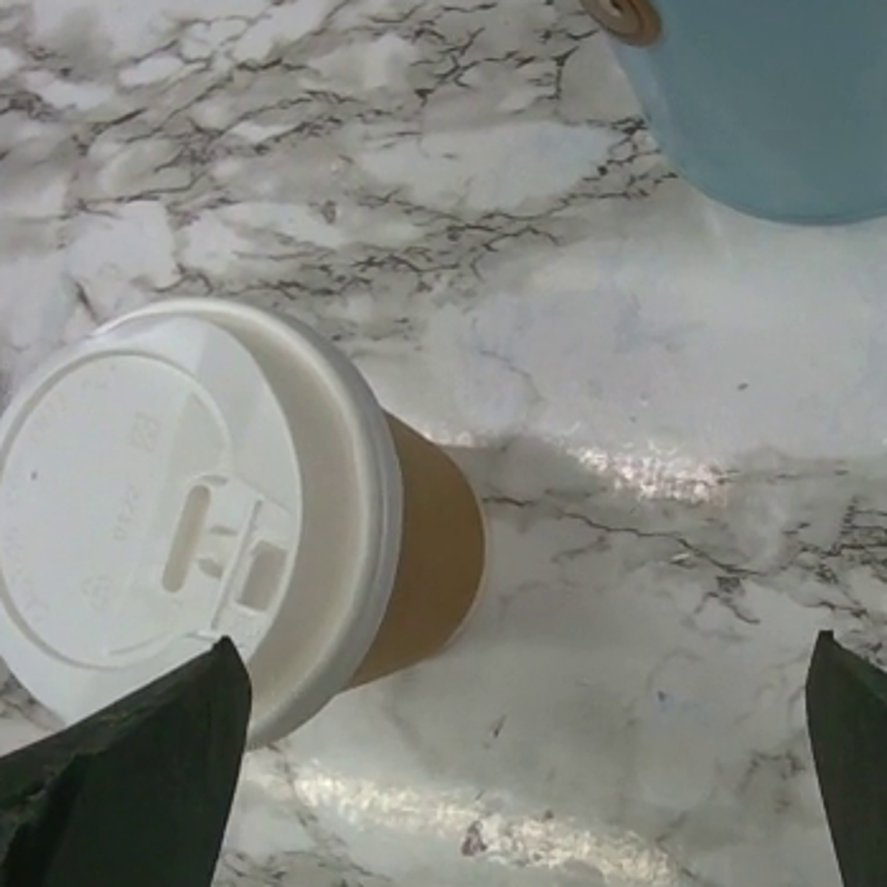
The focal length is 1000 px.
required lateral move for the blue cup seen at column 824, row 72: right
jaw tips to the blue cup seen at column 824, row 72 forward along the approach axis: 10.2 centimetres
